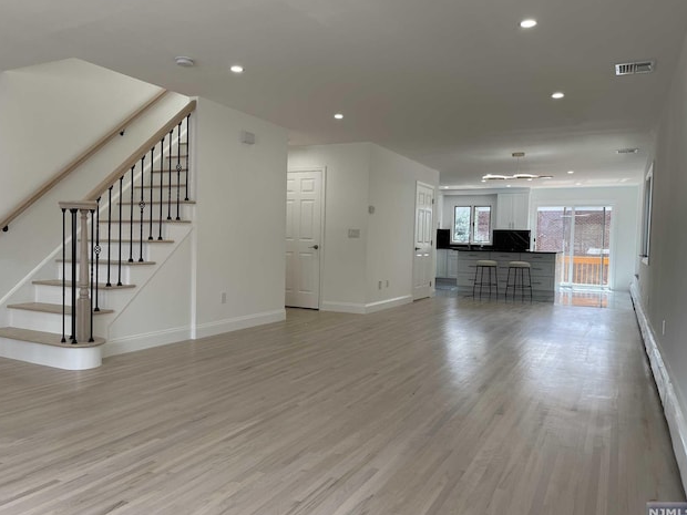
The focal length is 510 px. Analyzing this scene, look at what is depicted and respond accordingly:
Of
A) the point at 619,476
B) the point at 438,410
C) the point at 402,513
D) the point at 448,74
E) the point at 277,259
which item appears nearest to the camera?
the point at 402,513

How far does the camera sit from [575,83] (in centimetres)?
450

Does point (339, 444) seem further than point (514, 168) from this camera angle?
No

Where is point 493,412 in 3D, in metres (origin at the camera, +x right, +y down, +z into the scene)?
(0.94, 0.97, 3.15)

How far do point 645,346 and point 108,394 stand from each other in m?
5.08

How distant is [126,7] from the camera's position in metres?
3.23

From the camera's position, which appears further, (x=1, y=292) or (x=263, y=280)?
(x=263, y=280)

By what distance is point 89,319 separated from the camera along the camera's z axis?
13.2 ft

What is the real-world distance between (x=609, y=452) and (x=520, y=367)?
177 centimetres

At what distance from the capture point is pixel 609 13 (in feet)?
10.3

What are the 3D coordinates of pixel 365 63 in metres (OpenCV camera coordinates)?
(0.18, -1.58, 4.14)

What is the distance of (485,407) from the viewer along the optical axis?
325 centimetres

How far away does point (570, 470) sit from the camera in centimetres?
234

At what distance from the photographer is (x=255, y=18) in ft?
10.9

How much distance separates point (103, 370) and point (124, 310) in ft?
2.41

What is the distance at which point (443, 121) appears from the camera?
6013 mm

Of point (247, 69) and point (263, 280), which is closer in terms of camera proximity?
point (247, 69)

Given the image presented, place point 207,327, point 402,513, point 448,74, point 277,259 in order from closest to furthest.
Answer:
1. point 402,513
2. point 448,74
3. point 207,327
4. point 277,259

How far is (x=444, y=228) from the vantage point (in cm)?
1435

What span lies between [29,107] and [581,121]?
5891 mm

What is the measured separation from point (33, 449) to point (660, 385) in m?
3.83

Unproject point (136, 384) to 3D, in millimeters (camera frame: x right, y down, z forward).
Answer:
(-1457, 899, 3556)

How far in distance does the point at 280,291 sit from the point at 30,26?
12.9 feet
